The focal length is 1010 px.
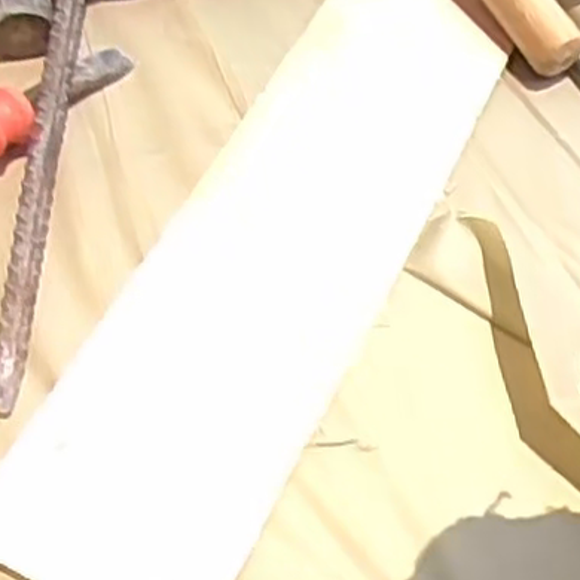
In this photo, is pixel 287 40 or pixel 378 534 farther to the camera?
pixel 287 40

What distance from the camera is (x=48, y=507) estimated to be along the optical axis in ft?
1.526

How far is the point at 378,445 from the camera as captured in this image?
0.487m

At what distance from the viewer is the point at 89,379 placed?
49.1 cm

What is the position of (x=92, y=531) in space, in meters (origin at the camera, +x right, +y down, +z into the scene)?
(-0.087, 0.107, 0.454)

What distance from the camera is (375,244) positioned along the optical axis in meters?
0.560

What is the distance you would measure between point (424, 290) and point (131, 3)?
25.0cm

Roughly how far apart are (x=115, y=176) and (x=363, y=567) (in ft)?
0.819

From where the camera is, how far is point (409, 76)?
0.607 metres

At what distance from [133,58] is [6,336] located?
0.191 m

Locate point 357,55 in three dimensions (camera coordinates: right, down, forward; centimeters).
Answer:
(4.1, -14.1, 60.8)

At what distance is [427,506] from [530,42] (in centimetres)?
28.7

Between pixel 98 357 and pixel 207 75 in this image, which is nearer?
pixel 98 357

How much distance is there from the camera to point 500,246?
53.8 cm

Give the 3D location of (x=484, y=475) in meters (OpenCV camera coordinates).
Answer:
(0.093, 0.089, 0.483)

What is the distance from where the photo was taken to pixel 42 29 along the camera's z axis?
57.6cm

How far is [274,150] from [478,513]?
0.741ft

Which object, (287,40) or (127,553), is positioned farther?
(287,40)

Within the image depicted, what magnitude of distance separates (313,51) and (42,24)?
157 mm

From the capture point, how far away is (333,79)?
0.598 metres

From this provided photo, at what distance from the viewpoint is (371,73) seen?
603 mm
